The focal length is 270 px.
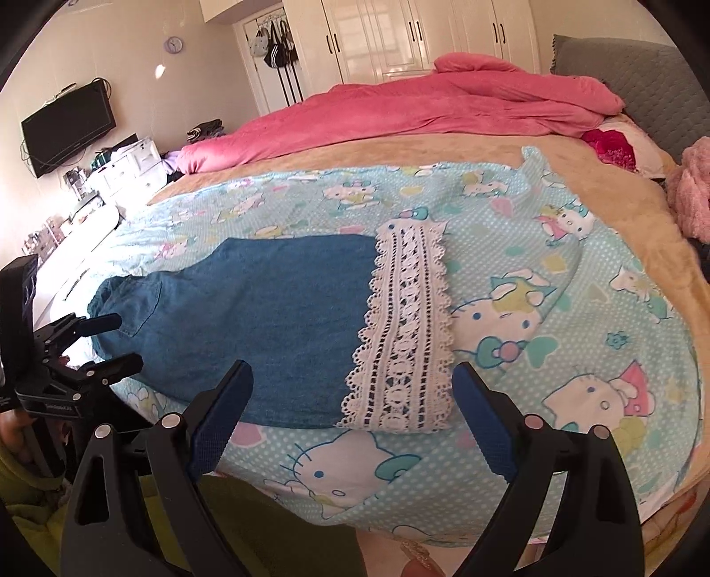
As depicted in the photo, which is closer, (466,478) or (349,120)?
(466,478)

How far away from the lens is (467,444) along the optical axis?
135mm

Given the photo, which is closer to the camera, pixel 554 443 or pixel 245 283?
pixel 554 443

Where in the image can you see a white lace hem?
[404, 326]

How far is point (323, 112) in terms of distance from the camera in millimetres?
744

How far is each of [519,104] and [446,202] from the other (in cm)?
75.1

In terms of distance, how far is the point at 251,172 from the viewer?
70.1 centimetres

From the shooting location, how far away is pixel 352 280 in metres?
0.252

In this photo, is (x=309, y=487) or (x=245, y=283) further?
(x=245, y=283)

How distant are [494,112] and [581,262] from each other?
762mm

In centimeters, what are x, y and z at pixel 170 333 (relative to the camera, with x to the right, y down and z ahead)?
(-20.7, 4.6, 25.7)

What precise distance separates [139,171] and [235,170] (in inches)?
48.97

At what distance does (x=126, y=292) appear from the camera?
322 millimetres

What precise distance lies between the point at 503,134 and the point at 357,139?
451 mm

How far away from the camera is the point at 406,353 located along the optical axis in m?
0.175

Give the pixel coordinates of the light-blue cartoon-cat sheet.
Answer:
(555, 320)

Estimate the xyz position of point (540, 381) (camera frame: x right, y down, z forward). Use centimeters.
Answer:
(12.8, 6.1, 14.6)

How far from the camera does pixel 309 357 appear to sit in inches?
7.92

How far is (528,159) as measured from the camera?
35.1cm
